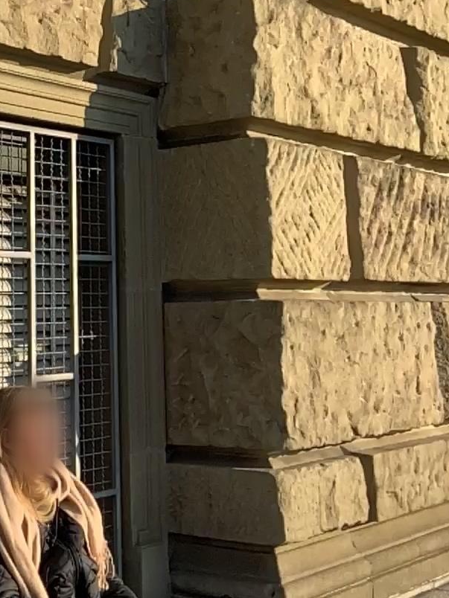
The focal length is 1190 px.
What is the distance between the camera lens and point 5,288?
3.53 m

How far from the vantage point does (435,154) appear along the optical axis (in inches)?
182

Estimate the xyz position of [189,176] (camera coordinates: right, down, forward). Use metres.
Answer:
(-0.11, -0.39, 3.83)

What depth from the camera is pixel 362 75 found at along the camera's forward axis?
4.20 metres

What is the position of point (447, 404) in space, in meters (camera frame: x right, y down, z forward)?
(0.82, 0.38, 4.60)

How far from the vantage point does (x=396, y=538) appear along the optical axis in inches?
165

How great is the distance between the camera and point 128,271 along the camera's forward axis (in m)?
3.82

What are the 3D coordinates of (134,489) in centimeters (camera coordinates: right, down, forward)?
(-29, 60, 386)

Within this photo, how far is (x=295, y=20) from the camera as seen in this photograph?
12.6ft

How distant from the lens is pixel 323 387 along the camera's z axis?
12.7ft

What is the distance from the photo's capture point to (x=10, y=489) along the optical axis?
3080mm

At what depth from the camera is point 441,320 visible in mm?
4600
